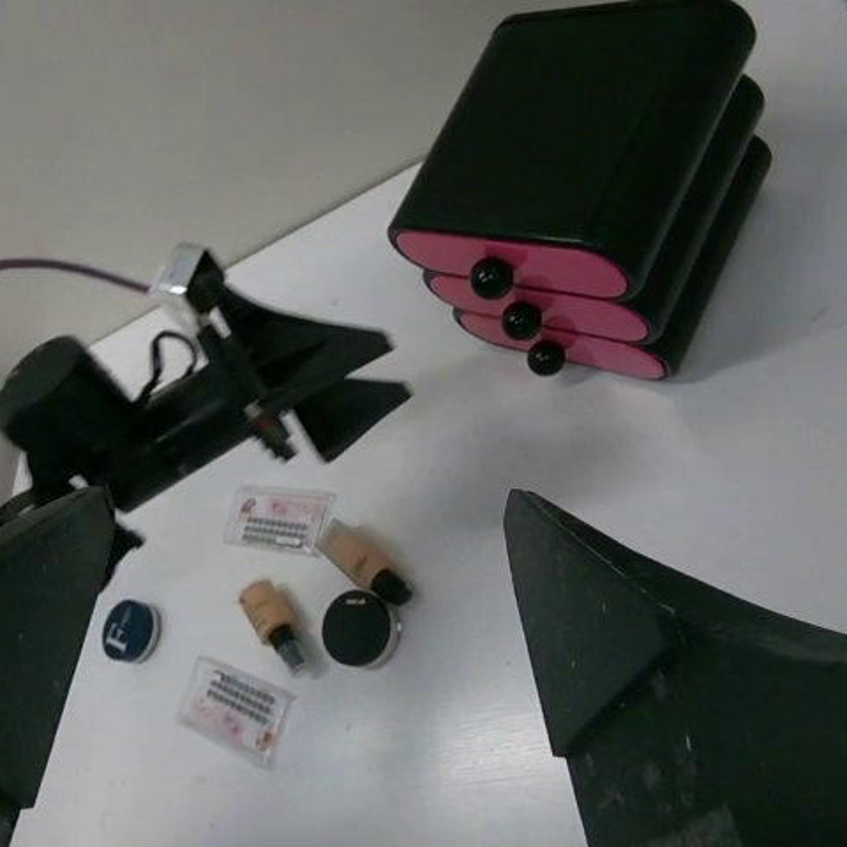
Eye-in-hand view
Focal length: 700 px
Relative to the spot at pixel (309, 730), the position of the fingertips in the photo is higher.
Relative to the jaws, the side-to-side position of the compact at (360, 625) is 2.9cm to the right.
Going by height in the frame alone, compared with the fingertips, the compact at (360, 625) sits lower.
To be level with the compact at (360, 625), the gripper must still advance 15.6cm.
